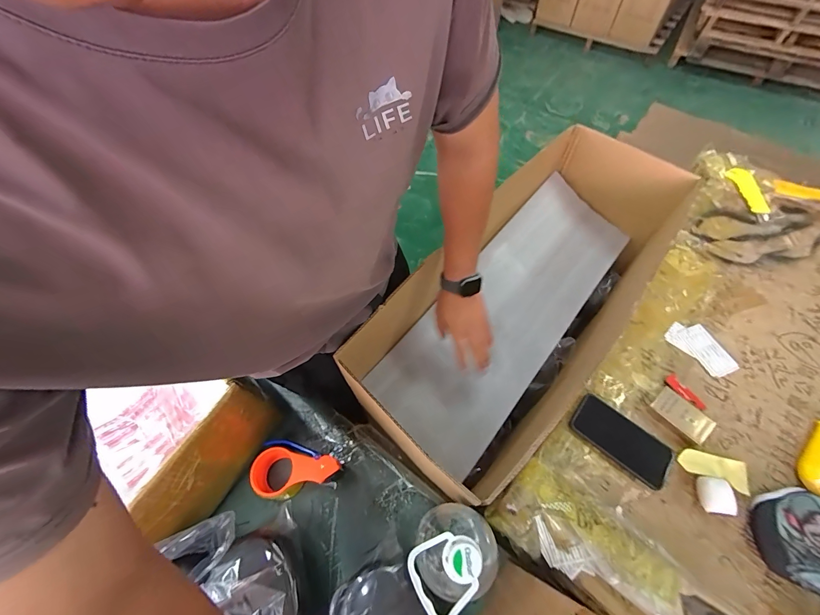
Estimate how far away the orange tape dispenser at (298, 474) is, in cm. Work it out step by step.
Opposite edges: (251, 487), (336, 458)
Physical span parallel to the image plane ≈ 16.7 cm
Apparent span = sqrt((336 - 251)^2 + (487 - 458)^2) = 90 px
Focal length ≈ 350 px
Depth = focal length * physical span / apparent span = 350 * 16.7 / 90 = 64.9 cm
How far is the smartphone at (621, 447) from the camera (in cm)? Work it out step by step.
Opposite edges: (576, 409), (667, 473)
Physical span parallel to the image plane ≈ 19.4 cm
Apparent span = sqrt((667 - 576)^2 + (473 - 409)^2) = 111 px
Depth = focal length * physical span / apparent span = 350 * 19.4 / 111 = 61.2 cm
